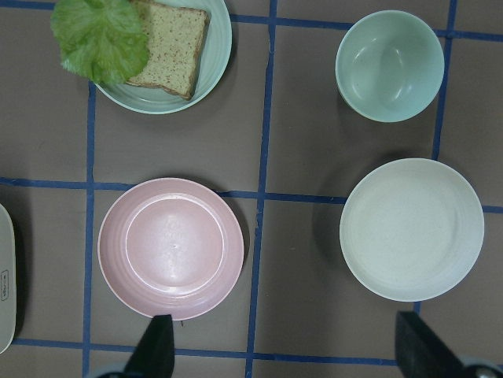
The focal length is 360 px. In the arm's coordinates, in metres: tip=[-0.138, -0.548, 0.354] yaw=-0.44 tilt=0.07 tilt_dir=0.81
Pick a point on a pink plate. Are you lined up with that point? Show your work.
Pink plate: pixel (170, 239)
Going straight down, the gripper lands at: (259, 218)
Error right in the picture ≈ -0.129 m
Error up in the picture ≈ -0.029 m
Picture right, in the arm's axes = (cos(yaw), sin(yaw)) = (cos(-0.44), sin(-0.44)) = (0.905, -0.426)
Picture up, in the arm's axes = (-sin(yaw), cos(yaw)) = (0.426, 0.905)
Move = error right × picture right + error up × picture up = -0.129 × (0.905, -0.426) + (-0.029) × (0.426, 0.905) = (-0.129, 0.029) m
Goal = tip + move = (-0.138, -0.548) + (-0.129, 0.029) = (-0.267, -0.519) m
Length of the move = √((-0.129)² + 0.029²) = 0.132 m
Lined up (within 0.02 m)? 0.132 ≥ 0.02, so no
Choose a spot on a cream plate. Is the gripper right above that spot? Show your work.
Cream plate: pixel (411, 231)
Going straight down, the gripper lands at: (259, 218)
Error right in the picture ≈ 0.218 m
Error up in the picture ≈ -0.023 m
Picture right, in the arm's axes = (cos(yaw), sin(yaw)) = (cos(-0.44), sin(-0.44)) = (0.905, -0.426)
Picture up, in the arm's axes = (-sin(yaw), cos(yaw)) = (0.426, 0.905)
Move = error right × picture right + error up × picture up = 0.218 × (0.905, -0.426) + (-0.023) × (0.426, 0.905) = (0.187, -0.114) m
Goal = tip + move = (-0.138, -0.548) + (0.187, -0.114) = (0.049, -0.662) m
Length of the move = √(0.187² + (-0.114)²) = 0.219 m
Lined up (within 0.02 m)? 0.219 ≥ 0.02, so no
